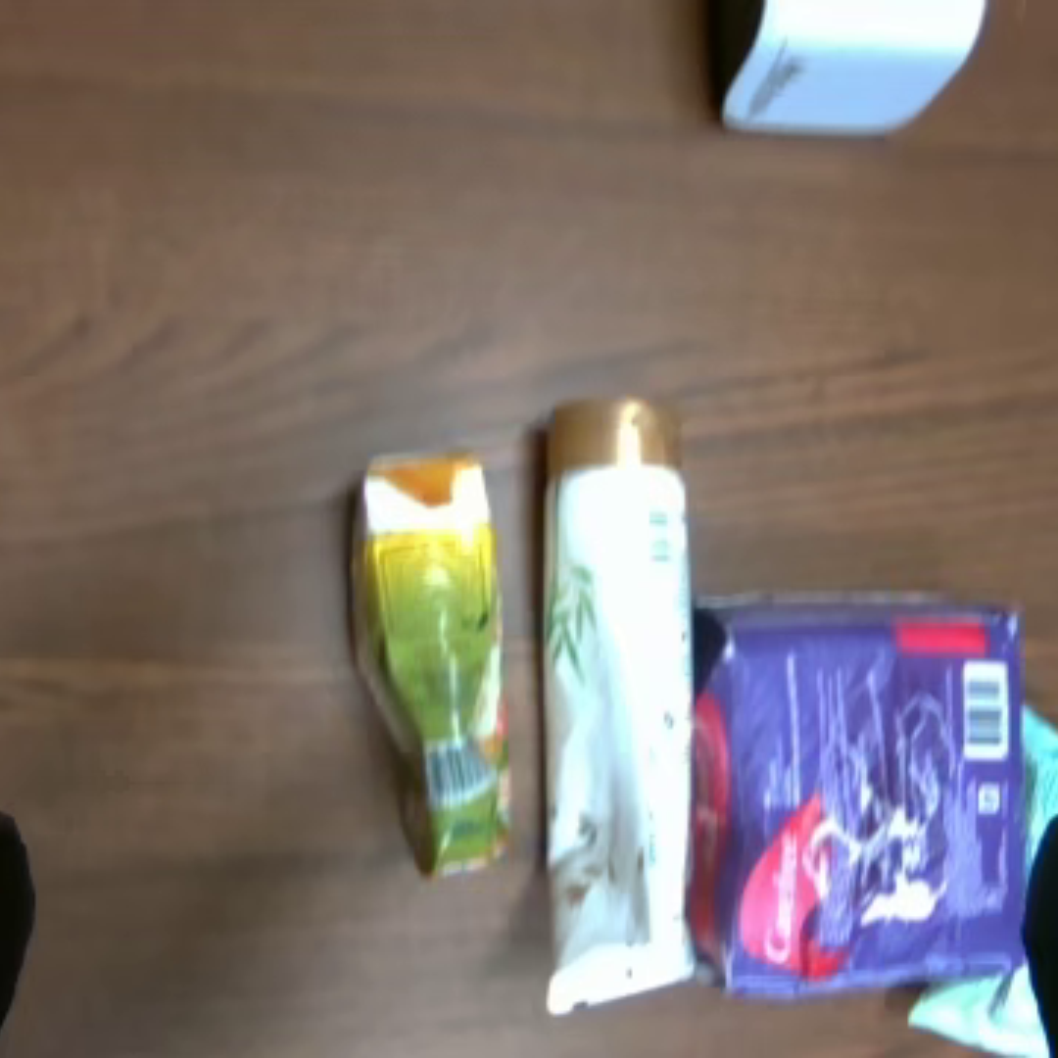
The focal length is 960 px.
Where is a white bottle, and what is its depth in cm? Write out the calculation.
Pixel: (615, 636)
Endpoints: (615, 400), (619, 997)
Apparent size = √((619 - 615)² + (997 - 400)²) = 597 px
Real size ≈ 20.1 cm
Depth = focal length · real size / apparent size = 960 · 20.1 / 597 = 32.3 cm
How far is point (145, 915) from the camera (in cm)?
32.8
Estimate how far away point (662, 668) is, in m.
0.32
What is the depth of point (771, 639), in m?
0.32
